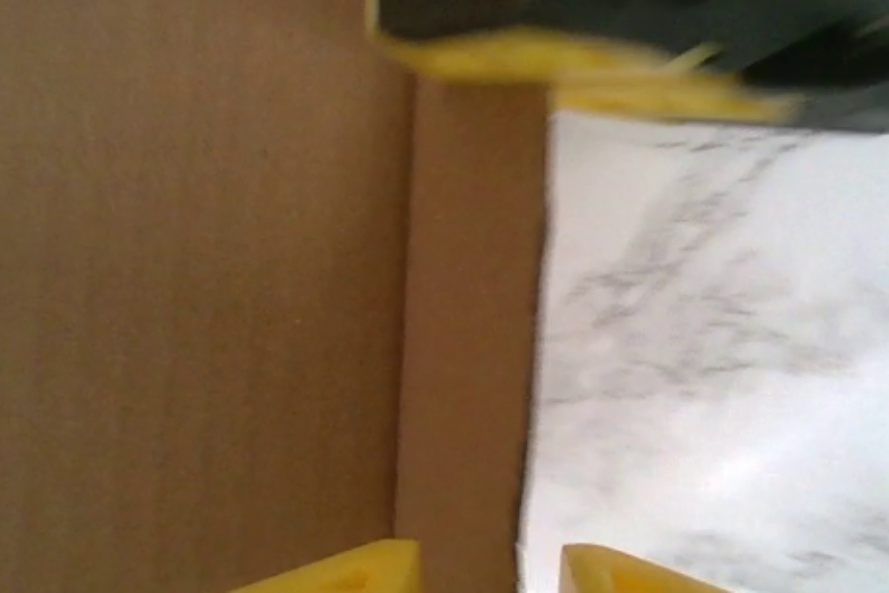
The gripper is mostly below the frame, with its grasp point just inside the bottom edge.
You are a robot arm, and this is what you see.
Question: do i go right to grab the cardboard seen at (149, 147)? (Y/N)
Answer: N.

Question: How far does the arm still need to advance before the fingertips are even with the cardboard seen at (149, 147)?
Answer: About 58 millimetres.

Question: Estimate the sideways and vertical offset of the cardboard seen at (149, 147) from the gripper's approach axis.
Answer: Left by 59 millimetres / up by 39 millimetres.

